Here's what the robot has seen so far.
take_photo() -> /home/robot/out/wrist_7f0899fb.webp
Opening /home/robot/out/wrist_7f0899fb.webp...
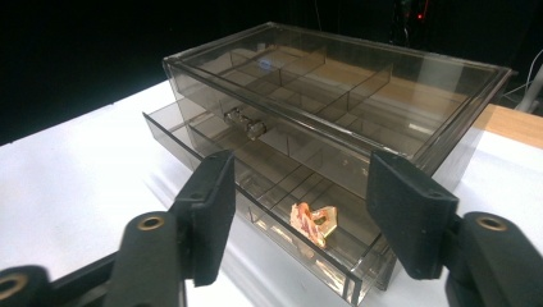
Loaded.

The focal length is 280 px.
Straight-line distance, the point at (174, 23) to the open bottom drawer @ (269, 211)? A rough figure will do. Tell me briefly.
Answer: About 1064mm.
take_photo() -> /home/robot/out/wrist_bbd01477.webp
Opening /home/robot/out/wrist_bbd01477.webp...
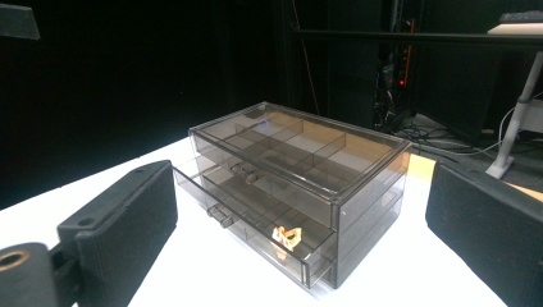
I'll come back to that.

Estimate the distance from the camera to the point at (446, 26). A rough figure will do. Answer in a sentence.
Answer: Its depth is about 1701mm.
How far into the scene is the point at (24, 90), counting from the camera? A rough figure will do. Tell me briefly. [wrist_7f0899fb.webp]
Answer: About 798mm.
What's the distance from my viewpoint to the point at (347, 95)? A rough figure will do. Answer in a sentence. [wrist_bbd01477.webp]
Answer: I'd estimate 1615mm.
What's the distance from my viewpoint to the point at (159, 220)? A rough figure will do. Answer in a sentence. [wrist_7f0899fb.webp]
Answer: I'd say 63mm.
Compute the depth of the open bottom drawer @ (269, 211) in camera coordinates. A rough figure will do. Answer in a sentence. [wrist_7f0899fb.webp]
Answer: The open bottom drawer @ (269, 211) sits about 159mm away.
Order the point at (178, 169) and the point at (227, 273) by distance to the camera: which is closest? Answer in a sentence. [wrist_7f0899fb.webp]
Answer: That's the point at (227, 273).
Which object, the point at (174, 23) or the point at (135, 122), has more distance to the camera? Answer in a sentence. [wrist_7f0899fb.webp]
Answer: The more distant is the point at (174, 23).
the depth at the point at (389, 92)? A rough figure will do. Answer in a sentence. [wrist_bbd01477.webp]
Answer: I'd say 1892mm.
